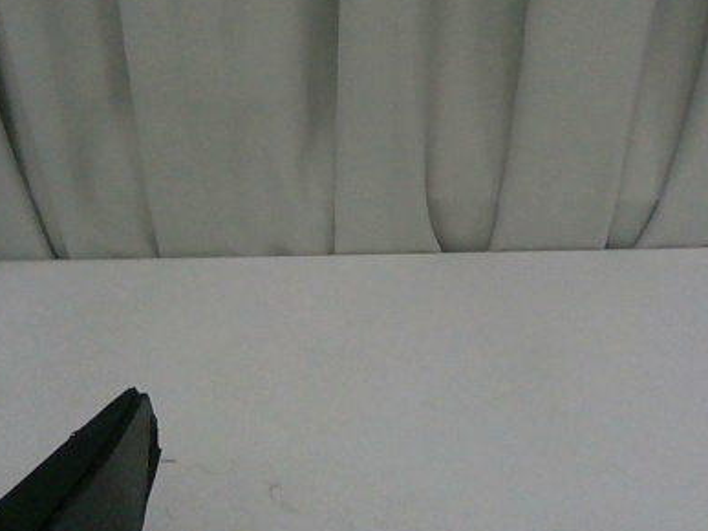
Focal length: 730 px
**Depth of the spot at column 134, row 422 from the viewer? Measure in cm.**
It's roughly 9.5 centimeters from the lens.

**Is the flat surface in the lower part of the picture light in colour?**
Yes, it is light.

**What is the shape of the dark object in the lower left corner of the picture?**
It is a wedge that tapers to a blunt point.

**How far is the spot at column 246, row 240 from the spot at column 134, row 422? Measure in cm.**
Best guess: 52.8 centimeters.

**How far away does the spot at column 321, row 174 sit from the point where this was shot? Measure in cm.**
Roughly 57.3 centimeters from the viewpoint.

**What is the depth value of the curtain near column 375, row 22? Measure in cm.**
Roughly 47.6 centimeters.

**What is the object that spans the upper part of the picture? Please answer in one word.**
Curtain

